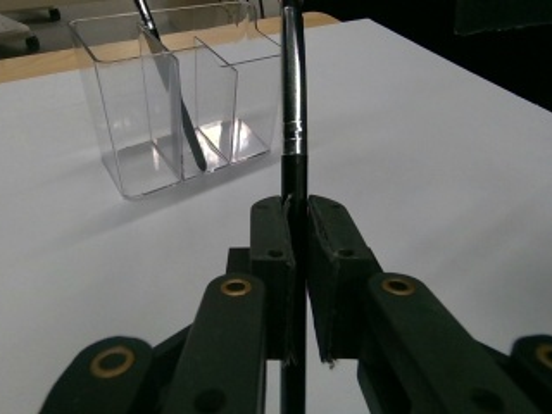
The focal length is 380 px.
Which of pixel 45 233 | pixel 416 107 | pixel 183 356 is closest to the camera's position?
pixel 183 356

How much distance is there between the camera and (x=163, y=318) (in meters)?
0.202

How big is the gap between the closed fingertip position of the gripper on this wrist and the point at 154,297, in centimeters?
12.9

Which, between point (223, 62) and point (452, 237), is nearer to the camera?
point (223, 62)

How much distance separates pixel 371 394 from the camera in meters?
0.071

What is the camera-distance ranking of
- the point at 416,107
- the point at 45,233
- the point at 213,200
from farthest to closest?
the point at 416,107, the point at 213,200, the point at 45,233

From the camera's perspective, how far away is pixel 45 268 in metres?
0.212

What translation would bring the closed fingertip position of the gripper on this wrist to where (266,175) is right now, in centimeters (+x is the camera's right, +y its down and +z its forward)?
(-1.2, -3.3, 18.3)

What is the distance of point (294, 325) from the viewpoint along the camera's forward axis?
0.089 metres

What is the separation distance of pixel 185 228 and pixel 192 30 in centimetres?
14.2

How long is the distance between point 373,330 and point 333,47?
1.568 ft

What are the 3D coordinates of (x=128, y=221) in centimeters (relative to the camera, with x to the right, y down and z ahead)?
(-9.9, 1.0, 24.5)

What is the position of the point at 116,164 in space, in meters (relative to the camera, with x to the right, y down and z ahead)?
(-0.102, -0.027, 0.234)

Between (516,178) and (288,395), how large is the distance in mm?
330

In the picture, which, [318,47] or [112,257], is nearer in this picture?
[112,257]

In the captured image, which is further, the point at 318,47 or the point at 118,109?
the point at 318,47

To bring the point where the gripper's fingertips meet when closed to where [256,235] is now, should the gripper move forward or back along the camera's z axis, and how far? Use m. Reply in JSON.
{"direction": "back", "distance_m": 0.031}

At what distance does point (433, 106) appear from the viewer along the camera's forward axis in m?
0.411

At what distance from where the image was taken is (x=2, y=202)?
0.241 metres

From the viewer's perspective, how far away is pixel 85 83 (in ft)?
0.765

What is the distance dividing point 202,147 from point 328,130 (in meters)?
0.136

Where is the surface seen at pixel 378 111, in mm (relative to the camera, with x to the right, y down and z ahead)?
(104, -98, 387)

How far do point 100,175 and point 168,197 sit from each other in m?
0.056

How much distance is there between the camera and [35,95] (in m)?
0.330

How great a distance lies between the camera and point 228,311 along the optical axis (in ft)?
0.209

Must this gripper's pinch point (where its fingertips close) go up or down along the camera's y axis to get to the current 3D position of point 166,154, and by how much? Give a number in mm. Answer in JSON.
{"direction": "up", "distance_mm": 43}

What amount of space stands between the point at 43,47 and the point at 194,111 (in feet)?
5.793
